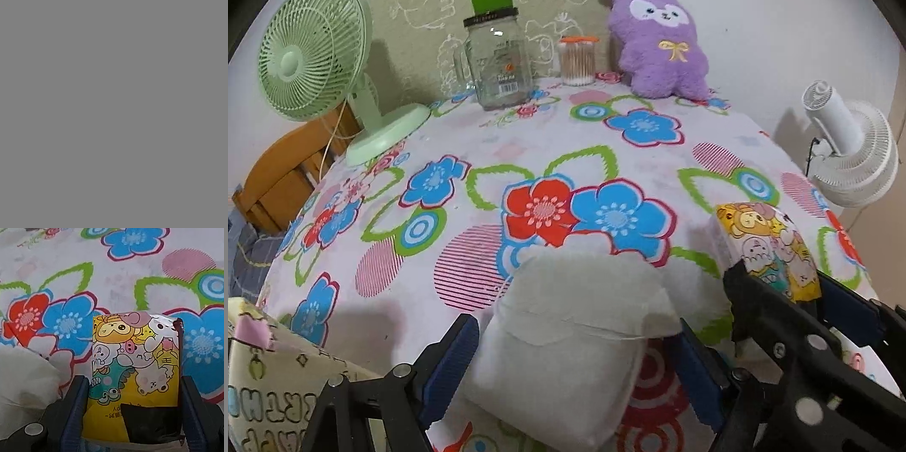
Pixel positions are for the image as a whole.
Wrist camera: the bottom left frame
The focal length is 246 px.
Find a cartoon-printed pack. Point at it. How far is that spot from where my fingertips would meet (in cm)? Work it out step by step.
Where the fingertips would meet: at (134, 388), depth ≈ 12.9 cm
Cartoon-printed pack: at (135, 362), depth ≈ 11.8 cm
Forward = object depth - fingertip depth = 11.8 - 12.9 = -1.1 cm
Right of the fingertips ≈ 0.0 cm
Down from the fingertips ≈ -1.6 cm
Distance = √(forward² + right² + down²) = √((-1.1)² + 0.0² + (-1.6)²) = 1.9 cm
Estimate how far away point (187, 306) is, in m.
0.199
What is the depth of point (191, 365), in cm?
16.2
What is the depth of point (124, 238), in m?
0.291
